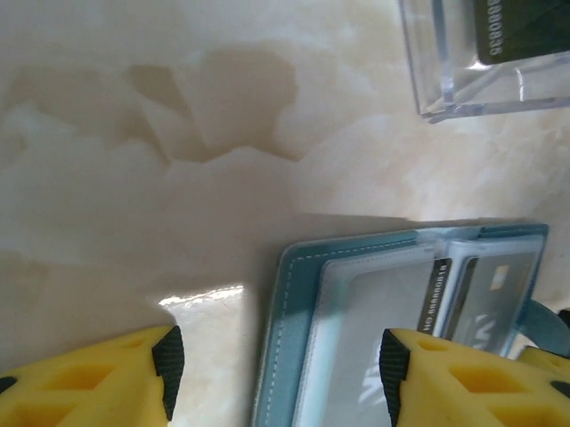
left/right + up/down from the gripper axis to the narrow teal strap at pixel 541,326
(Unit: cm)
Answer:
13.3 cm to the right, 5.7 cm down
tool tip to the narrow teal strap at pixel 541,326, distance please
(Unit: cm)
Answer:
15.9 cm
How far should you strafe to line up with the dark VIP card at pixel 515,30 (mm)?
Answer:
66 mm to the right
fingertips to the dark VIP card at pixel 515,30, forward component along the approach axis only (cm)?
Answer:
4.3 cm
